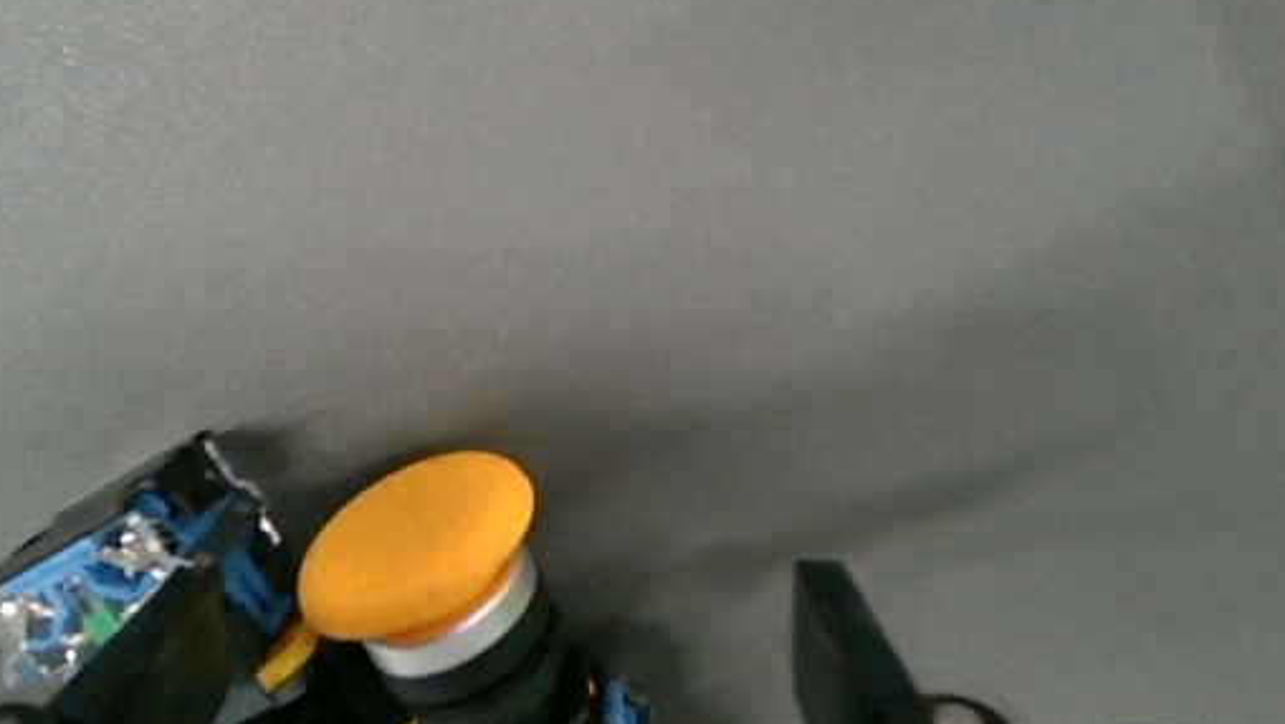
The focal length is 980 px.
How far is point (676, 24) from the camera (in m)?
0.145
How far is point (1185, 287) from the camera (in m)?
0.155
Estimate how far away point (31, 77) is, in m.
0.150
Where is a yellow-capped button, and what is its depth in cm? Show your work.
Position in the image: (416, 548)
Endpoints: (310, 625), (529, 478)
Apparent size = √((529 − 310)² + (625 − 478)²) = 264 px
True size ≈ 4.0 cm
Depth = focal length × true size ÷ apparent size = 980 × 4.0 ÷ 264 = 14.8 cm
